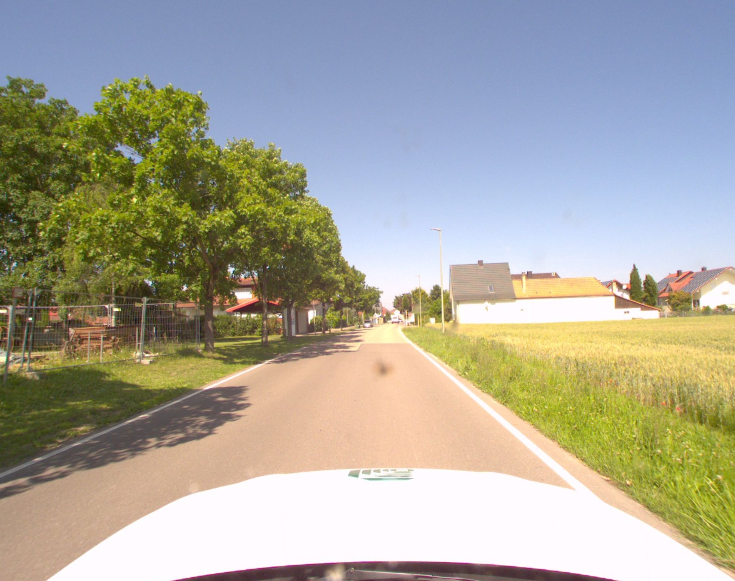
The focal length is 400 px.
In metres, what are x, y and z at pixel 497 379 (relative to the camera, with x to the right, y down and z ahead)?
(2.85, 1.92, 8.65)

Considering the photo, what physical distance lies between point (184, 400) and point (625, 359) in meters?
9.17

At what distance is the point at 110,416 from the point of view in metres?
7.16

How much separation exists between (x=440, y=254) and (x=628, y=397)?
24.6 meters

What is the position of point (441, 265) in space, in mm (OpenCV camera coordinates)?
(5601, -1831, 30515)

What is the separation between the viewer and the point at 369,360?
47.0 feet

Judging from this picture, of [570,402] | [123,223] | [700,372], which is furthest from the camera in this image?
[123,223]

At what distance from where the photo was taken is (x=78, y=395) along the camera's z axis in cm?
819

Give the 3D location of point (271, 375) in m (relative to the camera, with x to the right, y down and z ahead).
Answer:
(-2.76, 2.45, 11.66)

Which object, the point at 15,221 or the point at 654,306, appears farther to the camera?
the point at 654,306

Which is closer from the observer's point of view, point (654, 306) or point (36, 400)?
point (36, 400)

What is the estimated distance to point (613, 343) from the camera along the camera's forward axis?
1303cm

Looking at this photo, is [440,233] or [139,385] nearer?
[139,385]

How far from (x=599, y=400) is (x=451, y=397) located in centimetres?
252

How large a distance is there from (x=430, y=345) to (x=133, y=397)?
1315cm

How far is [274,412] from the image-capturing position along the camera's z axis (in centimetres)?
679

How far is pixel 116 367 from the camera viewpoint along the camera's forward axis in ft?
36.4

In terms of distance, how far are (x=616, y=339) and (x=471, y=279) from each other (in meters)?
50.4

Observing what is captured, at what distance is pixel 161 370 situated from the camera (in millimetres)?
11822

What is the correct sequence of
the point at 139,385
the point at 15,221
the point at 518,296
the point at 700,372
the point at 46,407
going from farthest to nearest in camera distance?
the point at 518,296 > the point at 15,221 > the point at 139,385 > the point at 46,407 > the point at 700,372

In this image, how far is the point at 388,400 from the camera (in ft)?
24.2

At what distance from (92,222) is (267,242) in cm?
519

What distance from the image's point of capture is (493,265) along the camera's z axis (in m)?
65.6
